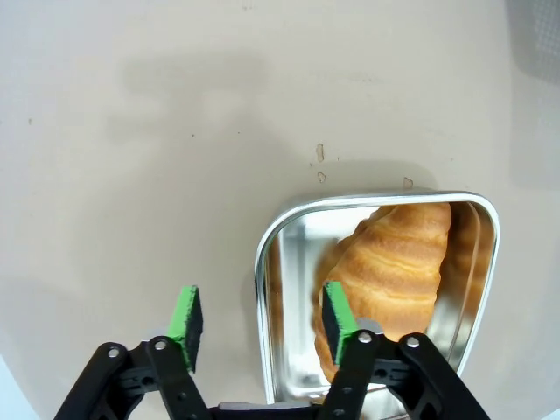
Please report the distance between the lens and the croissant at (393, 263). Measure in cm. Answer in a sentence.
Relative to the camera, the croissant at (393, 263) sits at a depth of 16.1cm.

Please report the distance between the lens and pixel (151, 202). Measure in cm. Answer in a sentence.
Relative to the camera, pixel (151, 202) sits at a depth of 17.9cm.

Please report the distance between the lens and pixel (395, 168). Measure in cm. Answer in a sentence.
Relative to the camera, pixel (395, 168) sits at a depth of 17.9cm.

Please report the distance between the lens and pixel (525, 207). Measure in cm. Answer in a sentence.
Relative to the camera, pixel (525, 207) sits at a depth of 19.1cm.

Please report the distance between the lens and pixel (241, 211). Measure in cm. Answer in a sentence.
Relative to the camera, pixel (241, 211) sits at a depth of 18.3cm.

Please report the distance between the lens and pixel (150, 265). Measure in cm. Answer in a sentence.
Relative to the camera, pixel (150, 265) sits at a depth of 19.2cm.

